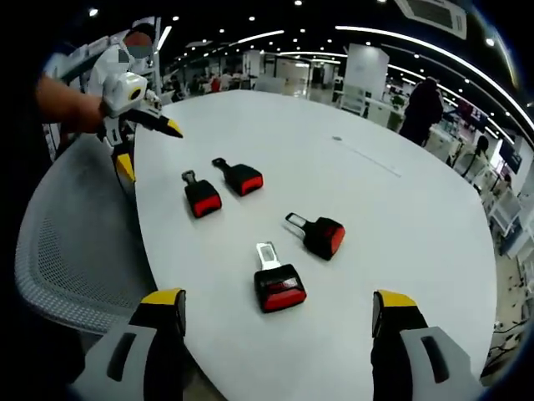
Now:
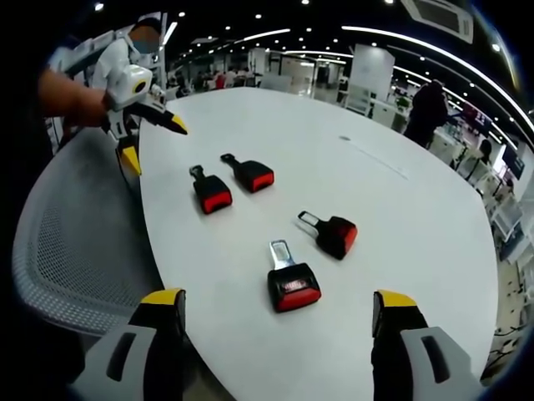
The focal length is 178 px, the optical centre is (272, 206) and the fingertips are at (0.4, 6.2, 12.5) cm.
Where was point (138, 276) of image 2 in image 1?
[133, 277]
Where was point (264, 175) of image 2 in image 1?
[253, 179]
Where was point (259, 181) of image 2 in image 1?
[248, 185]
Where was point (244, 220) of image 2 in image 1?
[234, 223]
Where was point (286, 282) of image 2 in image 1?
[272, 283]
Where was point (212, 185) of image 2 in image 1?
[202, 189]
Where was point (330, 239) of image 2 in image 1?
[317, 240]
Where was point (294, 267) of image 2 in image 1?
[279, 268]
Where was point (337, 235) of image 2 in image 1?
[324, 236]
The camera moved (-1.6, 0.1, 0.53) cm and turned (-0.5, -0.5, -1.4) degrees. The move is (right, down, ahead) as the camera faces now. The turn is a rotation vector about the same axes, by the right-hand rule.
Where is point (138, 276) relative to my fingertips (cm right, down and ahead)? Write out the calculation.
In image 1: (133, 277)
Lens distortion: too large to triangulate
Depth ≈ 17.0 cm
Right of the camera ≈ -17.7 cm
Down from the camera ≈ 9.1 cm
Offset = (right, down, depth) - fingertips = (-17.7, 9.1, 17.0) - (0.4, 6.2, 12.5) = (-18.1, 2.9, 4.5) cm
If I closed now, would that point be between the fingertips? no
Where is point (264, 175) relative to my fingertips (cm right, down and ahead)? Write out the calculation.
In image 1: (253, 179)
Lens distortion: small
With the camera's turn undone = (253, 179) rotated by (0.5, 0.5, 1.4) degrees = (255, 177)
Disparity in x = 255 - 264 = -9 px, too small to triangulate
Depth ≈ 30.2 cm
Right of the camera = (x - centre x) * depth / focal length = (264 - 272) * 30.2 / 178 = -1.4 cm
Down from the camera = (y - centre y) * depth / focal length = (175 - 206) * 30.2 / 178 = -5.3 cm
Offset = (right, down, depth) - fingertips = (-1.4, -5.3, 30.2) - (0.4, 6.2, 12.5) = (-1.8, -11.5, 17.7) cm
If I closed now, would that point be between the fingertips? no
